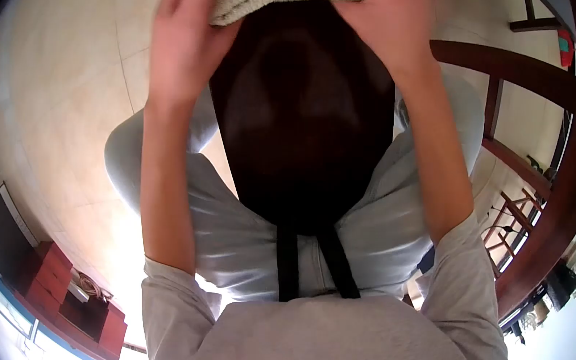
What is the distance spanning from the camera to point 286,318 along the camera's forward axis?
0.24 m

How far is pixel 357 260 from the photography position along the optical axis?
12.38 inches

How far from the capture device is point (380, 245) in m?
0.31

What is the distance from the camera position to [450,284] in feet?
0.64

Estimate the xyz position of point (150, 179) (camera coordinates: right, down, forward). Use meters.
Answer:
(-0.145, -0.002, 0.204)

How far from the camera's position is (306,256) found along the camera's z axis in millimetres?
330

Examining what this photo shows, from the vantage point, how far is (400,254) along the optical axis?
32.1 centimetres

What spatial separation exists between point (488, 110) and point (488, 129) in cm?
7.9

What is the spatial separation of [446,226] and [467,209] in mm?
37

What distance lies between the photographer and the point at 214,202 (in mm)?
297

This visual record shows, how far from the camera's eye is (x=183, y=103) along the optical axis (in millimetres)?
173

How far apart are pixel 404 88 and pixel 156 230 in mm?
312

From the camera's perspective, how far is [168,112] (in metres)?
0.17

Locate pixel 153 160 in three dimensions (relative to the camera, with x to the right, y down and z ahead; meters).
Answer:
(-0.133, -0.020, 0.193)

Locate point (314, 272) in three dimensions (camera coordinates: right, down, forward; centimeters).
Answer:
(4.0, 14.4, 32.6)
